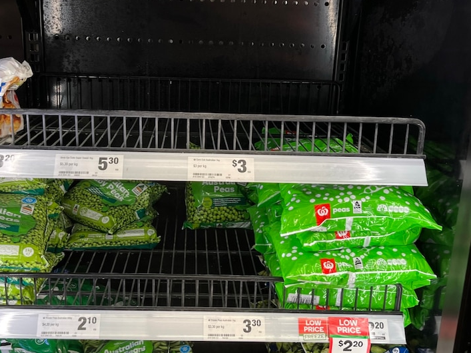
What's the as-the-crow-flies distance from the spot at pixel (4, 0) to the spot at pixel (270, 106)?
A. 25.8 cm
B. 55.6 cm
B
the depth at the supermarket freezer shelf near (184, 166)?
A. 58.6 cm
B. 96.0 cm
B
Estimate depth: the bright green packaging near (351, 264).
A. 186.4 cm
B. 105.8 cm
B
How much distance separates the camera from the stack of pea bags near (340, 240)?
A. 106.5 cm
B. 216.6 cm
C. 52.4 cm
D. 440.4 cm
A
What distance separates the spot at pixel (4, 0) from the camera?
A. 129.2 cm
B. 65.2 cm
A
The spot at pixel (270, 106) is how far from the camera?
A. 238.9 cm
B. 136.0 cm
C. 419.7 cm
B
